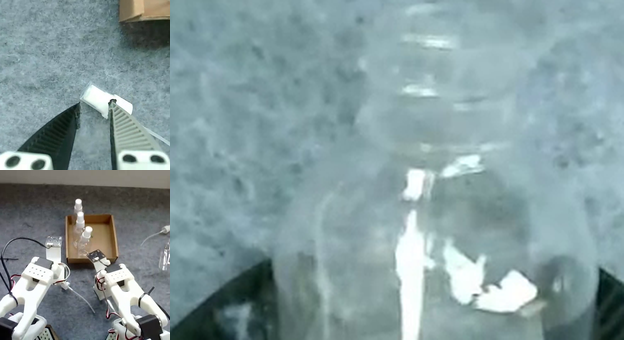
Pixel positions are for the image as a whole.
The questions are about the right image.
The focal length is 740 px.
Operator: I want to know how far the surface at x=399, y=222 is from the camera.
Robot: 104 mm
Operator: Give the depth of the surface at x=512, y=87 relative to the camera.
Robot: 99 mm
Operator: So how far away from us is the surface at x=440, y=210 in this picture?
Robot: 103 mm
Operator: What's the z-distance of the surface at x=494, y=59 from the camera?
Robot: 97 mm
